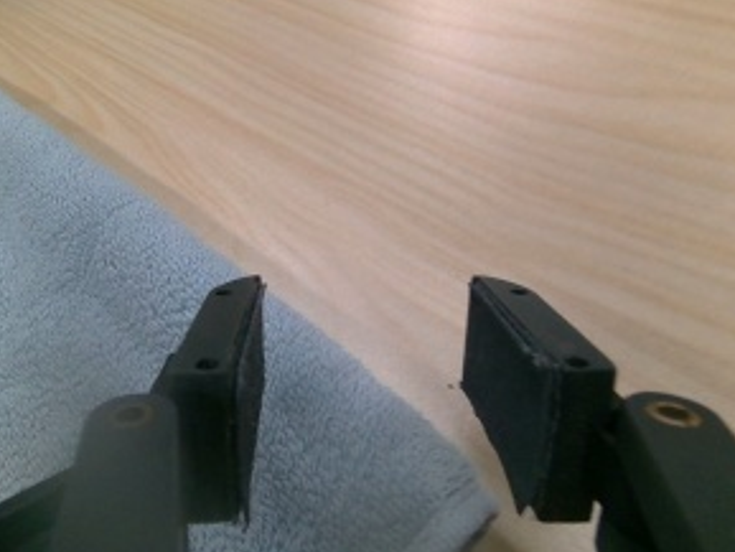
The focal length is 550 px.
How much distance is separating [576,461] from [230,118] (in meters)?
0.17

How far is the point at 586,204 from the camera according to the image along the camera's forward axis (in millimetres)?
159

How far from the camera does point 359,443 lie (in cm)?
10.7

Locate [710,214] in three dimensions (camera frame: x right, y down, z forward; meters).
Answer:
(0.088, -0.016, 0.151)

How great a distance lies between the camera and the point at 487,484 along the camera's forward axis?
0.341 ft

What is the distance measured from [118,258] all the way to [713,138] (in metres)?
0.17

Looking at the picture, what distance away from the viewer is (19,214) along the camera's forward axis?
0.18 metres

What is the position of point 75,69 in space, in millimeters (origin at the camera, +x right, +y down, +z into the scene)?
(-132, -93, 239)

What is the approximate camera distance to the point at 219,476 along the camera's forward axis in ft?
0.24

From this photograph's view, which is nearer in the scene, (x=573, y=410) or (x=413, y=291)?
(x=573, y=410)

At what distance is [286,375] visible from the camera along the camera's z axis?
124 millimetres

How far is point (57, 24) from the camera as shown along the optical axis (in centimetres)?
26.5

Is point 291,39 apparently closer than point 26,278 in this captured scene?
No

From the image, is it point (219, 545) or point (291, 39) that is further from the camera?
point (291, 39)

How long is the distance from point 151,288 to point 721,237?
152mm

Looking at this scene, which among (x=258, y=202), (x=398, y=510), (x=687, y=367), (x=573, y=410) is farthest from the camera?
(x=258, y=202)

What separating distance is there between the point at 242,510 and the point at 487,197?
11.8 cm

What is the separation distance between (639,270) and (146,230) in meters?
0.14

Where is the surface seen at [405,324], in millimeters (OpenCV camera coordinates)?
(10, 13, 147)

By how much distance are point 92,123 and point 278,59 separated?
8.0cm

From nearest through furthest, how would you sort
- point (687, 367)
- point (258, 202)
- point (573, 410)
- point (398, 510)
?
point (573, 410) < point (398, 510) < point (687, 367) < point (258, 202)

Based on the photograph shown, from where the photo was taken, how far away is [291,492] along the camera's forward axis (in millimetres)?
102

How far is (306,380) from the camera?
0.400ft
